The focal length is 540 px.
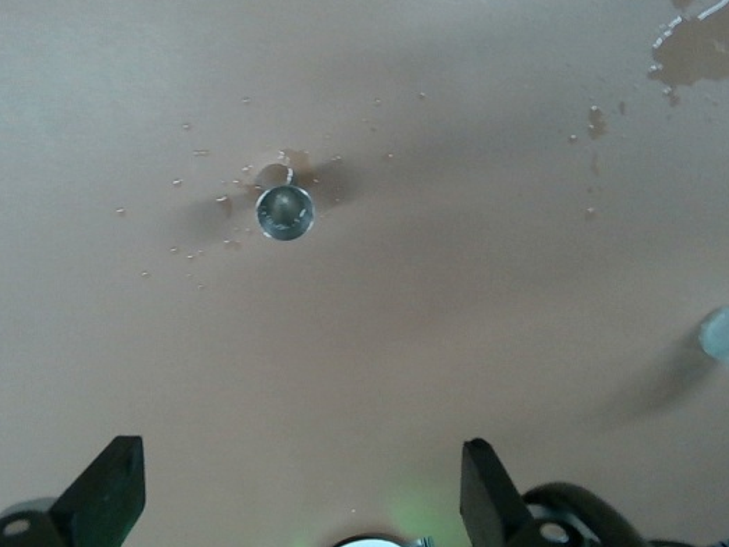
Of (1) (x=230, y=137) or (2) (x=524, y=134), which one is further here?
(2) (x=524, y=134)

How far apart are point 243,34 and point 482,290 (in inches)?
14.90

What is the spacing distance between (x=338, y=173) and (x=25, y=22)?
0.308 meters

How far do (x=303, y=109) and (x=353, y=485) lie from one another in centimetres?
46.9

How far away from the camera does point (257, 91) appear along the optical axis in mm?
507

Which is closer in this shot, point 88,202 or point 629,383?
point 88,202

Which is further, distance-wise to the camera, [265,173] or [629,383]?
[629,383]

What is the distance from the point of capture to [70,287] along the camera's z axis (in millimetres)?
531

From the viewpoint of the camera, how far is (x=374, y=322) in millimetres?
623

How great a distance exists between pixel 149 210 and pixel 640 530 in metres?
0.839

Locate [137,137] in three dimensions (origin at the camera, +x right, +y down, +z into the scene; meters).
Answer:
(-0.215, -0.129, 0.497)

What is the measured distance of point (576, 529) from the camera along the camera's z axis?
107mm

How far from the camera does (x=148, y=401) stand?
59.5 cm

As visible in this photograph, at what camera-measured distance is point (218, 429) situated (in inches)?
24.68

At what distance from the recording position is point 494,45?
21.34 inches

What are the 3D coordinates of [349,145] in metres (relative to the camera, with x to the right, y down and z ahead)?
(-0.016, -0.130, 0.545)

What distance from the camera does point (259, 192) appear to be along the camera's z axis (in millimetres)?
542

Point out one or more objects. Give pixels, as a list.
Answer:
- jigger [285,213]
